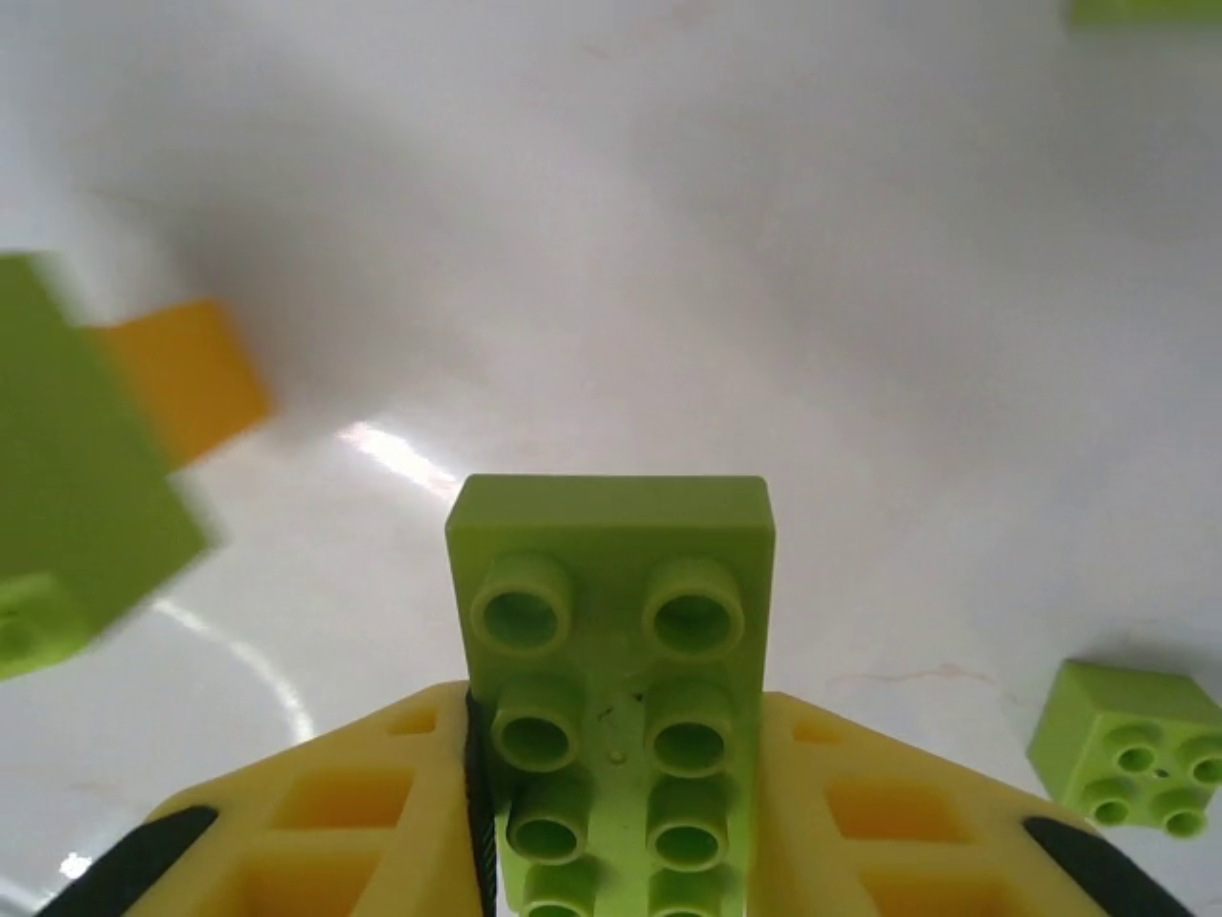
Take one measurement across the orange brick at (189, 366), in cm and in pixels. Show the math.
Real size ≈ 3.0 cm
Opposite edges: (159, 314), (231, 438)
Apparent size = √((231 - 159)² + (438 - 314)²) = 143 px
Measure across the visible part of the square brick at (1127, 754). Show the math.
Real size ≈ 3.6 cm
Opposite edges: (1116, 826), (1140, 673)
Apparent size = √((1140 - 1116)² + (826 - 673)²) = 155 px
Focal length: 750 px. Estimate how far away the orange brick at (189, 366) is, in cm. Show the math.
Depth = focal length · real size / apparent size = 750 · 3.0 / 143 = 15.7 cm
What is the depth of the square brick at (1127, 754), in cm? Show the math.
Depth = focal length · real size / apparent size = 750 · 3.6 / 155 = 17.4 cm
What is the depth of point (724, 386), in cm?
17.0
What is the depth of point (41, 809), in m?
0.249
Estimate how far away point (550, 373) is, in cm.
17.3
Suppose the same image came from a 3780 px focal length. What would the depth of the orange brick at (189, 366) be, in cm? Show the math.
Depth = focal length · real size / apparent size = 3780 · 3.0 / 143 = 79.3 cm
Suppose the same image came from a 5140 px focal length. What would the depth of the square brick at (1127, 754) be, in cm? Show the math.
Depth = focal length · real size / apparent size = 5140 · 3.6 / 155 = 119.4 cm
